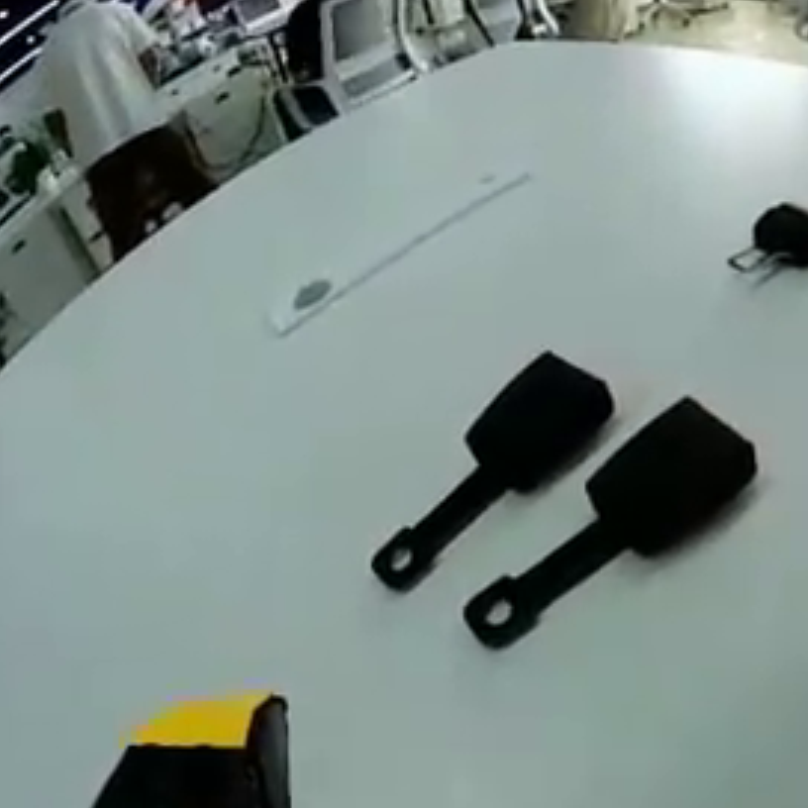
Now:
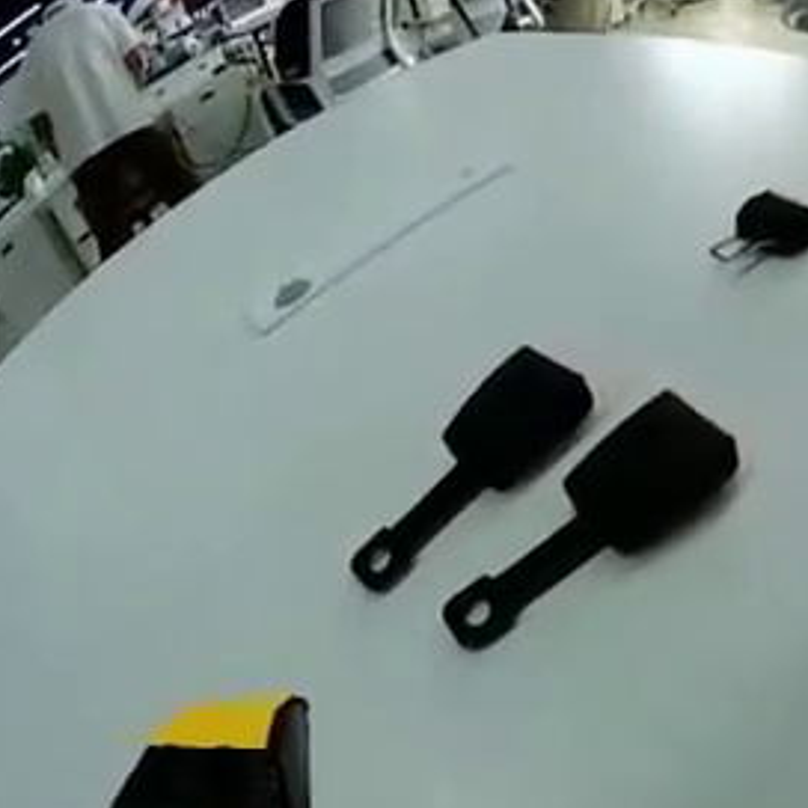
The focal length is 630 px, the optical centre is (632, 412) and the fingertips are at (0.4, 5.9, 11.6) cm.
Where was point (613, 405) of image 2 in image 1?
[634, 410]
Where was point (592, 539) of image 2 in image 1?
[612, 541]
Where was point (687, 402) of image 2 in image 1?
[707, 408]
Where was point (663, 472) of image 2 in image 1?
[683, 477]
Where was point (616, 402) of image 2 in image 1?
[637, 408]
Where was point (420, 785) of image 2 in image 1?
[437, 781]
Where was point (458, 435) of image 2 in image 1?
[480, 437]
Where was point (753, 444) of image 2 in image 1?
[770, 451]
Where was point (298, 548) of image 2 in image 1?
[316, 548]
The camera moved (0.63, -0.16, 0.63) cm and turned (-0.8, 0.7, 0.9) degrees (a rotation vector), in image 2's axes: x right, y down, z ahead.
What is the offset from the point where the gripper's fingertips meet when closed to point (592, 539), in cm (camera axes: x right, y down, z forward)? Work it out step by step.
In image 1: (612, 541)
Lens distortion: small
With the camera's turn undone = (612, 541) rotated by (0.8, -0.7, -0.9) degrees = (606, 532)
Shift in x = 606 - 592 = 14 px
Pixels from centre = 606 - 632 = -26 px
Depth = (focal length * move right - pixels from centre * move ahead) / shift = (630 * 0.63 - (-26) * 0.63) / 14 = (396.9 - (-16.38)) / 14 = 413.28 / 14 = 29.5 cm
Right of the camera = (x - centre x) * depth / focal length = (592 - 632) * 29.5 / 630 = -1.9 cm
Down from the camera = (y - centre y) * depth / focal length = (539 - 412) * 29.5 / 630 = 5.9 cm
Offset = (right, down, depth) - fingertips = (-1.9, 5.9, 29.5) - (0.4, 5.9, 11.6) = (-2.3, 0.0, 17.9) cm
Between the fingers? no
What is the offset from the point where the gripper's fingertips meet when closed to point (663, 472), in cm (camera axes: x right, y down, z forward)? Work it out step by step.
In image 1: (683, 477)
Lens distortion: small
With the camera's turn undone = (683, 477) rotated by (0.8, -0.7, -0.9) degrees = (676, 467)
Shift in x = 676 - 663 = 13 px
Pixels from centre = 676 - 632 = 44 px
Depth = (focal length * move right - pixels from centre * move ahead) / shift = (630 * 0.63 - 44 * 0.63) / 13 = (396.9 - 27.72) / 13 = 369.18 / 13 = 28.4 cm
Right of the camera = (x - centre x) * depth / focal length = (663 - 632) * 28.4 / 630 = 1.4 cm
Down from the camera = (y - centre y) * depth / focal length = (472 - 412) * 28.4 / 630 = 2.7 cm
Offset = (right, down, depth) - fingertips = (1.4, 2.7, 28.4) - (0.4, 5.9, 11.6) = (1.0, -3.2, 16.8) cm
Between the fingers? no
